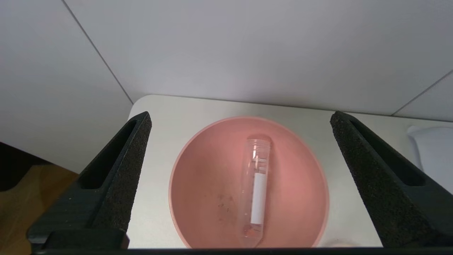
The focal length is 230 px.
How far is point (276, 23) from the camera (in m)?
0.21
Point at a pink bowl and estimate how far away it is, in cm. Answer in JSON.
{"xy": [205, 180], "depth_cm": 27.6}
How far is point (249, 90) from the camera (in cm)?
31.7
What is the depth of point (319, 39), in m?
0.23
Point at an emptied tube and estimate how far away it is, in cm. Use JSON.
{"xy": [255, 168], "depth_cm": 26.1}
